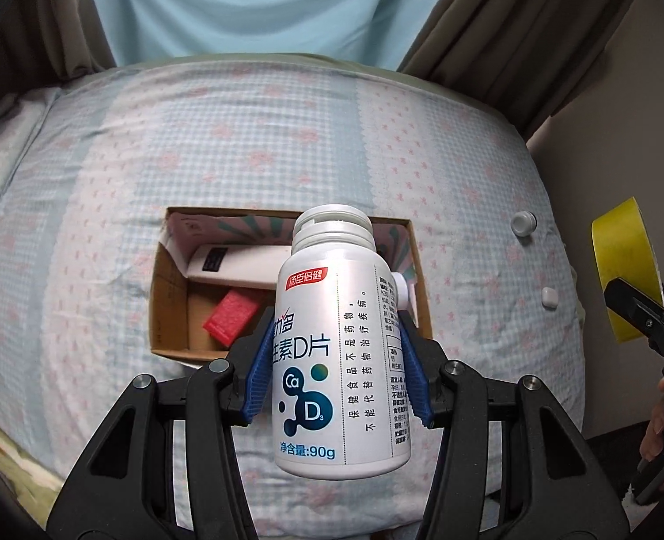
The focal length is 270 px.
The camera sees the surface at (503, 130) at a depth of 67 centimeters.
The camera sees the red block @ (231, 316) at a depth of 32 centimeters.
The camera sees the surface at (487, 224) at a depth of 50 centimeters.
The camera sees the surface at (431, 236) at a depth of 46 centimeters.
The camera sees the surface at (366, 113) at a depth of 54 centimeters.
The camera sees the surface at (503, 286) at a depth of 46 centimeters.
